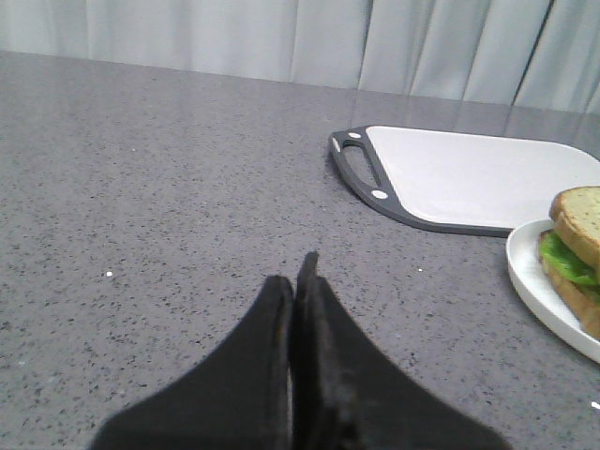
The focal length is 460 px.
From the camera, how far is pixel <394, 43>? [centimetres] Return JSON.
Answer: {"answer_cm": 74.0}
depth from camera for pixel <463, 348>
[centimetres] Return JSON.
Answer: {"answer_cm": 29.0}
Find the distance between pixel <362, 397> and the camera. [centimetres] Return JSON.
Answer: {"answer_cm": 6.6}
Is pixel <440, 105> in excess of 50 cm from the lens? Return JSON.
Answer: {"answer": true}
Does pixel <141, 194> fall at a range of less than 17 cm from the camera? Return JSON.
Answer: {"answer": false}
